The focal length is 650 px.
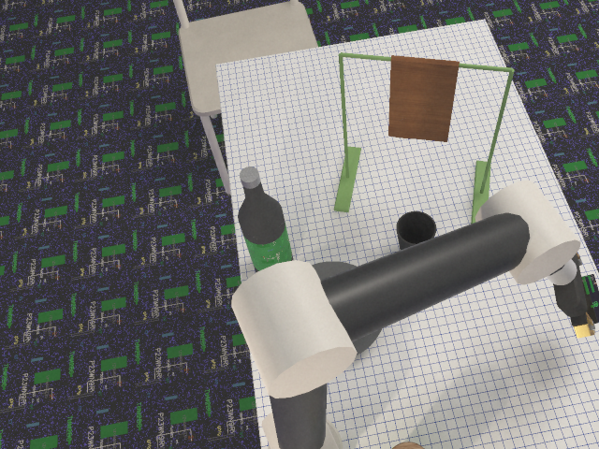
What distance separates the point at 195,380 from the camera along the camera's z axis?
205.9cm

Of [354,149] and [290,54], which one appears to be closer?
[354,149]

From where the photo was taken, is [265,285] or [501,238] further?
[501,238]

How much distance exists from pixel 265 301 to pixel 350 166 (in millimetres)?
771

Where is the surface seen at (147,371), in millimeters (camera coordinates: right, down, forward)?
(-480, 466, 2089)

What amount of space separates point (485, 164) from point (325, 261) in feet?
1.285

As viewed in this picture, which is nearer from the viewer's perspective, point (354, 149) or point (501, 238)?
point (501, 238)

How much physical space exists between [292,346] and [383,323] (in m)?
0.125

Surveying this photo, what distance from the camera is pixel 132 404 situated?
2.039 m

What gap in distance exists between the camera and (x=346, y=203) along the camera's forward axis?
1.303m

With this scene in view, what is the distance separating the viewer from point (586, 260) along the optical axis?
3.931ft

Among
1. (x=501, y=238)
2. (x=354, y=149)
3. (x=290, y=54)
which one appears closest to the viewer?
(x=501, y=238)

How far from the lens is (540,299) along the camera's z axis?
3.828 ft

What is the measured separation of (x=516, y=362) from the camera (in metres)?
1.111

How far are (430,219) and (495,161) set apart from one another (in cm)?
26.2

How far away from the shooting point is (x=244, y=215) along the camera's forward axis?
3.518 feet

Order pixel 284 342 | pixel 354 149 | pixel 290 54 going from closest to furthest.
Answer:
pixel 284 342
pixel 354 149
pixel 290 54

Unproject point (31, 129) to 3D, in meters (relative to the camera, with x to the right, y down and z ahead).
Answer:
(-1.075, -0.381, 2.678)

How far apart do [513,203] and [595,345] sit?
0.465 metres

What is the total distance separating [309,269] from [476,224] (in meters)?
0.244

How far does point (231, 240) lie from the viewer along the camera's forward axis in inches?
91.05

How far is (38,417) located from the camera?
2.048 metres

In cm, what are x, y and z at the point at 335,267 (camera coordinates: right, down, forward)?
(6.8, 8.2, 122.1)
